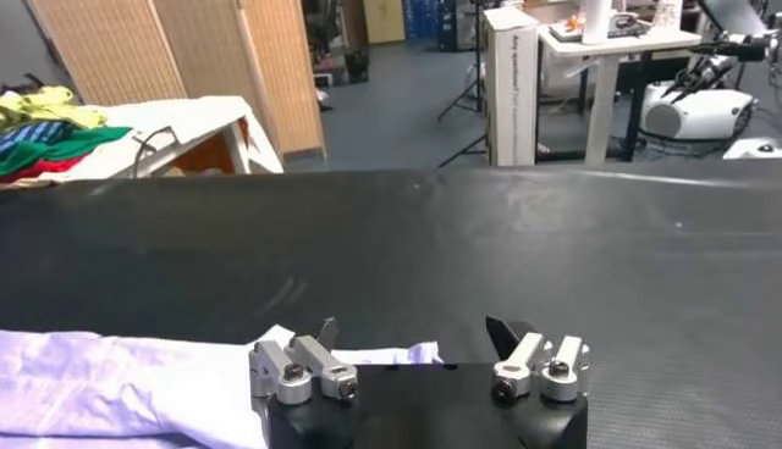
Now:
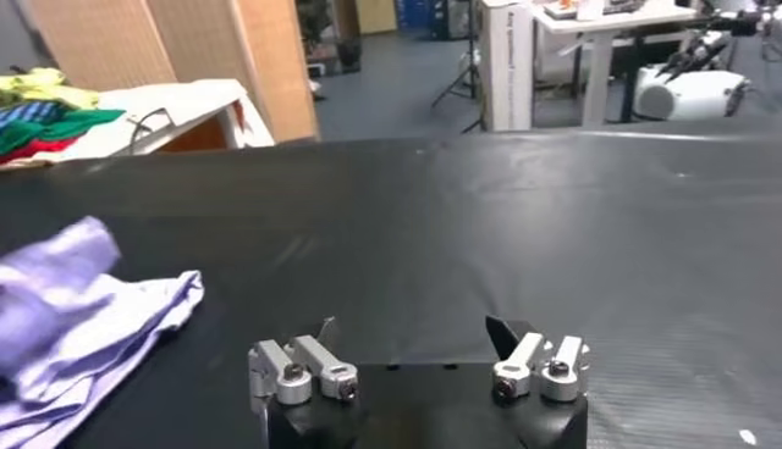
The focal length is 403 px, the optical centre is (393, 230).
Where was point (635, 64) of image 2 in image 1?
[643, 80]
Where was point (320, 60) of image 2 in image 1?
[328, 70]
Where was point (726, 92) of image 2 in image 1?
[734, 111]
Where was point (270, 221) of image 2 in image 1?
[267, 258]
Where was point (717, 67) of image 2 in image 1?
[725, 86]
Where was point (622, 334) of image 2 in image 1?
[614, 404]
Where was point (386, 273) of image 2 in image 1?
[379, 323]
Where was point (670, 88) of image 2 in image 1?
[677, 107]
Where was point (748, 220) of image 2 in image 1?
[747, 277]
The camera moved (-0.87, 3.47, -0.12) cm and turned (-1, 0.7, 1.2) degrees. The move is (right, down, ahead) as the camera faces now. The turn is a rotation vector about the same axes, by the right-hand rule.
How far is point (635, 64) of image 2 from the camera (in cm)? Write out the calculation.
Same point in image 1: (643, 80)
Lens distortion: small
With the camera's turn undone = (643, 80) rotated by (1, -0.7, -1.2) degrees = (635, 68)
Disparity in y = 68 − 64 = 4 px, too small to triangulate
Depth by eye ≈ 196.4 cm
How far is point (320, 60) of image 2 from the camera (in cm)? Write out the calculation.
Same point in image 1: (328, 70)
Lens distortion: small
With the camera's turn undone = (328, 70) rotated by (1, -0.7, -1.2) degrees = (319, 63)
Disparity in y = 63 − 60 = 3 px, too small to triangulate
Depth by eye ≈ 475.2 cm
